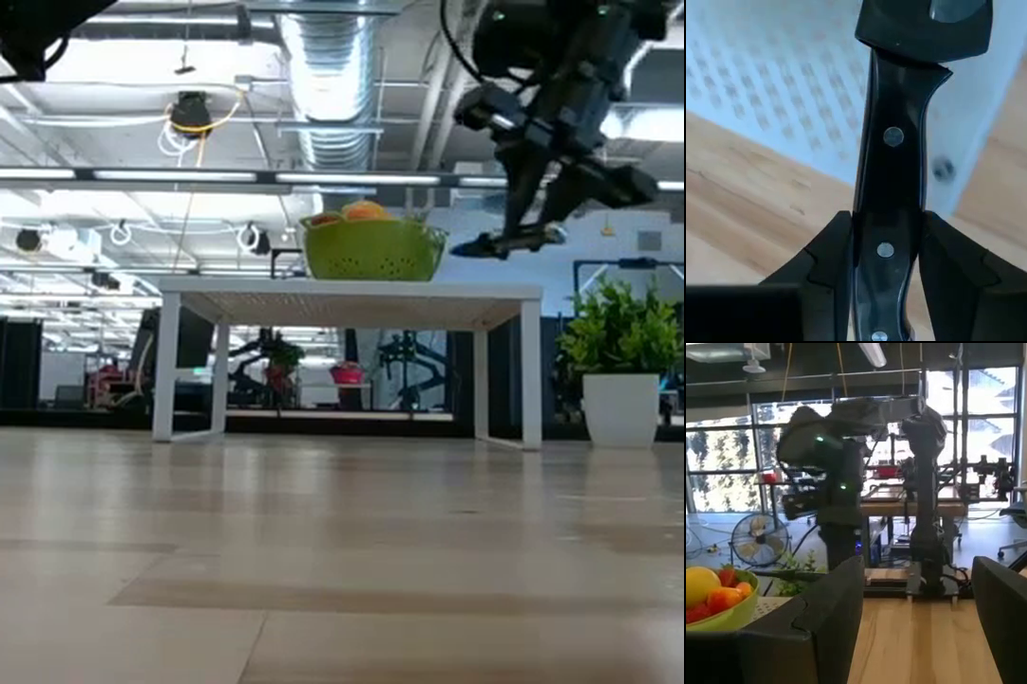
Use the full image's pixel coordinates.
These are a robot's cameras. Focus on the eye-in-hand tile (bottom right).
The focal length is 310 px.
**Question:** What's the offset between my fingertips and the fruit near (x=695, y=587), per axis of my own frame?
**Answer:** About 21.4 centimetres to the left, 11.7 centimetres down and 16.8 centimetres forward.

